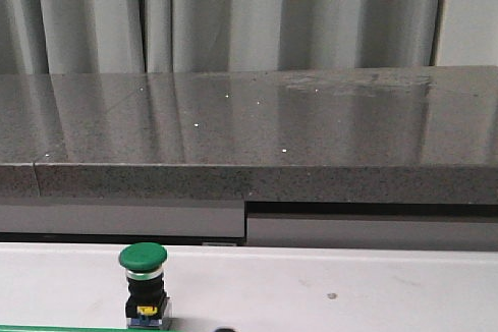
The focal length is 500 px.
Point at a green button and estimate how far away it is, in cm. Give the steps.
Pixel: (142, 257)
Edges: (119, 257), (166, 257)
Size in pixels = 166 - 119 = 47 px
True size: about 3.6 cm
Depth = focal length * true size / size in pixels = 500 * 3.6 / 47 = 38.3 cm
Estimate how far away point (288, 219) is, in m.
0.545
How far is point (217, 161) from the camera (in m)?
0.526
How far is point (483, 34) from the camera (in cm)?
100.5
